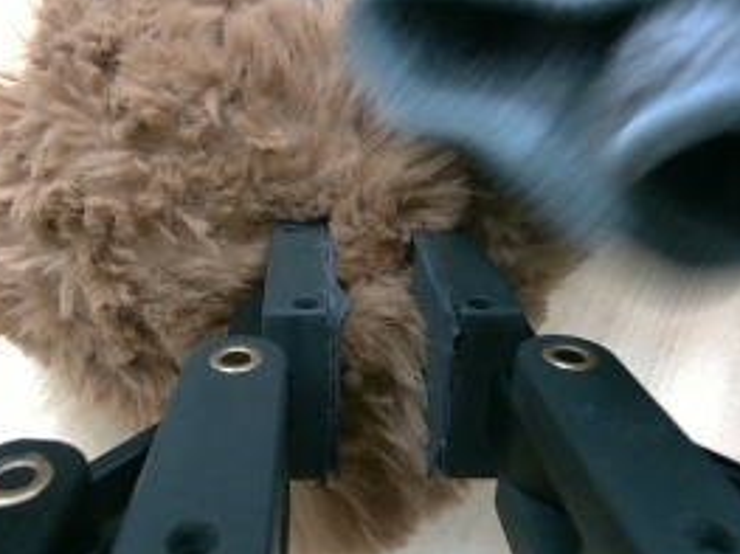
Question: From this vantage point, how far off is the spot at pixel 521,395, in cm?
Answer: 7.8 centimeters.

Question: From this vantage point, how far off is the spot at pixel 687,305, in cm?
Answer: 20.3 centimeters.

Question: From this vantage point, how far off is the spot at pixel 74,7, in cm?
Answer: 10.9 centimeters.

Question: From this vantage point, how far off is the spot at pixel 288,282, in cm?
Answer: 9.0 centimeters.

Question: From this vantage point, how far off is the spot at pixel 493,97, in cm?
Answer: 10.2 centimeters.

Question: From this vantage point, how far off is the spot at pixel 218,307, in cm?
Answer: 10.6 centimeters.

